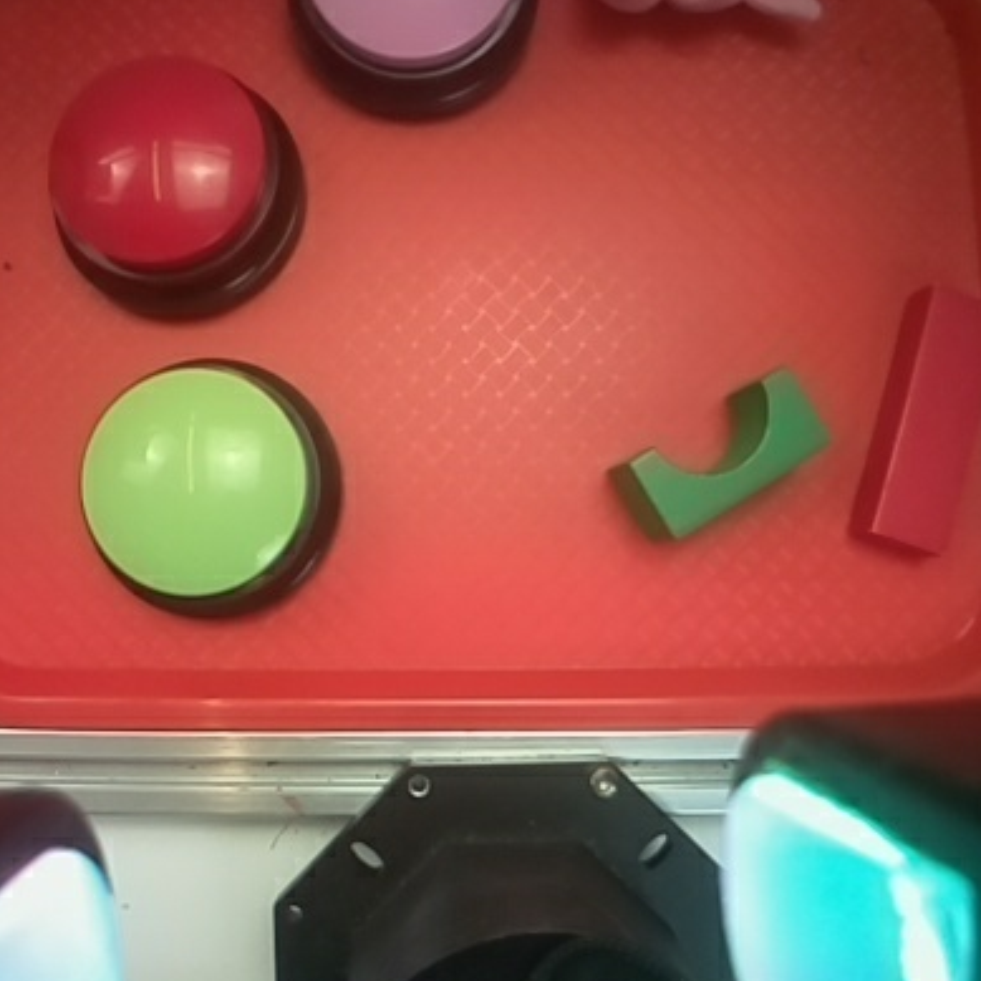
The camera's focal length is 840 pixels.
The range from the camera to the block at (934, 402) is 28 centimeters.
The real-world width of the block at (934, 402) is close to 3 centimeters.
